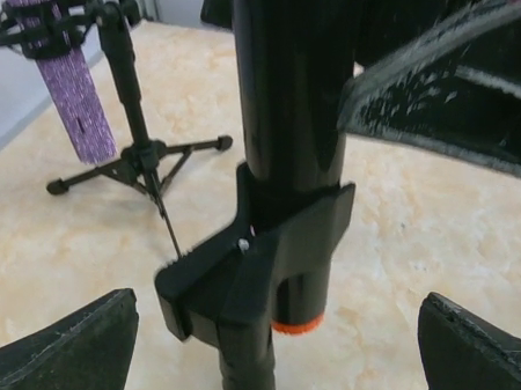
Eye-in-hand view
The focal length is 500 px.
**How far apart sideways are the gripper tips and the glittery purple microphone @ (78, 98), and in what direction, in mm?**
170 mm to the left

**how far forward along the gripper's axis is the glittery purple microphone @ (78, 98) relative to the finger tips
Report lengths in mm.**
around 294 mm

